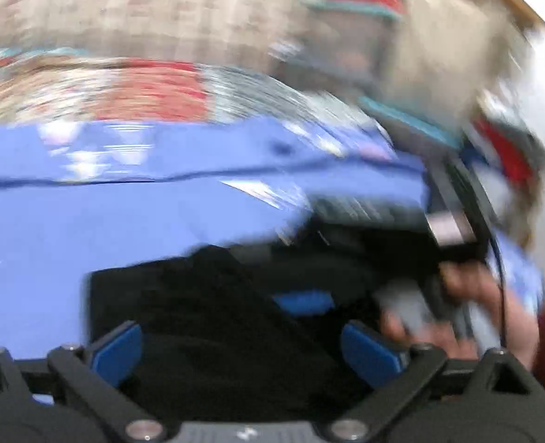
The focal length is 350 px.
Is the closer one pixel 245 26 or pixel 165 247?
pixel 165 247

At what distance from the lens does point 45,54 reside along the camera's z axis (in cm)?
84.2

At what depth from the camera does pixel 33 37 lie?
0.91 metres

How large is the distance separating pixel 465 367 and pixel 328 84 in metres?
1.31

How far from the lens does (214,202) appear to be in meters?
0.52

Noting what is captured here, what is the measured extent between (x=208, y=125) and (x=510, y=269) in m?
0.65

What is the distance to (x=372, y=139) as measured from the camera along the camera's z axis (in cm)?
90.4

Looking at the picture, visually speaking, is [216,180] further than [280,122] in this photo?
No

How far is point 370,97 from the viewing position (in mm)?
1083

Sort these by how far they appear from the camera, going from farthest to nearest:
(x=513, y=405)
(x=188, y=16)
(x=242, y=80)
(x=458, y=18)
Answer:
(x=188, y=16), (x=242, y=80), (x=458, y=18), (x=513, y=405)

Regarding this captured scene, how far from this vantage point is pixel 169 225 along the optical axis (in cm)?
43.6

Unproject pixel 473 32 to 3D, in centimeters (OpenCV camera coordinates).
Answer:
(55.9, -52.2, 72.9)

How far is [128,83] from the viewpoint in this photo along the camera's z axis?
2.353 ft

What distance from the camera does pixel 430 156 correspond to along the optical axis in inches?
35.17

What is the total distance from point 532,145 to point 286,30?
117.1cm

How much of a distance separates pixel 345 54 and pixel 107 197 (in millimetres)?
1112

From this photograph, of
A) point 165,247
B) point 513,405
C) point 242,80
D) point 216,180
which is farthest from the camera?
point 242,80

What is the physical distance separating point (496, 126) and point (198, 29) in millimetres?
1166

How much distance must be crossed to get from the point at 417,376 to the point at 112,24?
143.1cm

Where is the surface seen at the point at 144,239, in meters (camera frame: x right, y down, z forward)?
(-0.153, 0.021, 0.397)

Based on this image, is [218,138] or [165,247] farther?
[218,138]

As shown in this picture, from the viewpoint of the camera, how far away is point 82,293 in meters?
0.29

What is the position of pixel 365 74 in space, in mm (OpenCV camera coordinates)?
(335, -524, 1126)
